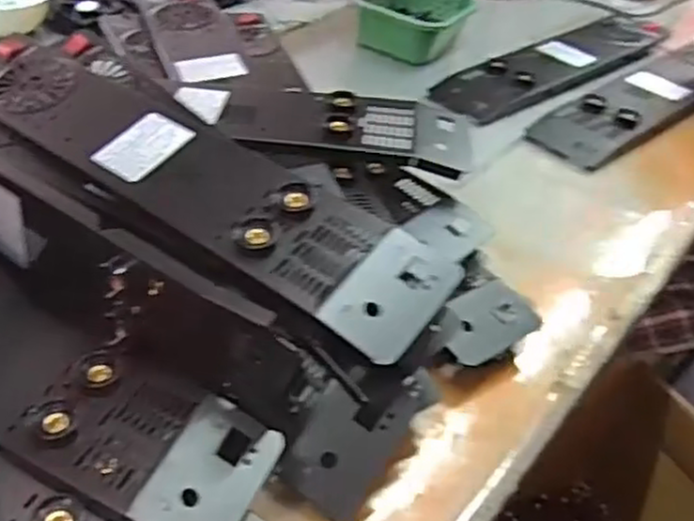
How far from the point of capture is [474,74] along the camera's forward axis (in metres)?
1.06

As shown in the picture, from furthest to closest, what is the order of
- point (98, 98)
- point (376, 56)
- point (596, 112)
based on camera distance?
point (376, 56) > point (596, 112) > point (98, 98)

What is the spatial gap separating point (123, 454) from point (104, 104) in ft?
1.07

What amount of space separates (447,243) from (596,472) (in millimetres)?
781

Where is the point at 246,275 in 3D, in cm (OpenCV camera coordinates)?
(-7.0, 1.0, 49.2)

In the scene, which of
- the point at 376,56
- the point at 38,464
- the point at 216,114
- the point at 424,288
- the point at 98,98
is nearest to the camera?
the point at 38,464

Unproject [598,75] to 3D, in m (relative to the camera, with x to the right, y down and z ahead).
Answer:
(0.367, -0.280, 1.141)

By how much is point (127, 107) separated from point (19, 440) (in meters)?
0.31

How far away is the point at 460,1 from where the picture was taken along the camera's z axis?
1.17 metres

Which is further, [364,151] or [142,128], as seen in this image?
[364,151]

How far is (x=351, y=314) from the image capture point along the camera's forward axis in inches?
18.74

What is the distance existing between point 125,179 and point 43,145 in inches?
3.70

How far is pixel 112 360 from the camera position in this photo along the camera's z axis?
459 mm

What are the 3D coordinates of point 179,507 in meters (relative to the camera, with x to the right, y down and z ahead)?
(-0.095, 0.138, 0.407)

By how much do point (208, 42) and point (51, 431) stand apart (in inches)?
21.28

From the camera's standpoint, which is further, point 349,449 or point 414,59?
point 414,59

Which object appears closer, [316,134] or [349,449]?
[349,449]

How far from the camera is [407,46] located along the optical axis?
3.585ft

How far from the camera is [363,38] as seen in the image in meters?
1.11

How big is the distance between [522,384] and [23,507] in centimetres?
40.3

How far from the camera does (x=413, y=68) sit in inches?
43.47

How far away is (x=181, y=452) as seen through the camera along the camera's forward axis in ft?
1.41

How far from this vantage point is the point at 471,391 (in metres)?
0.63
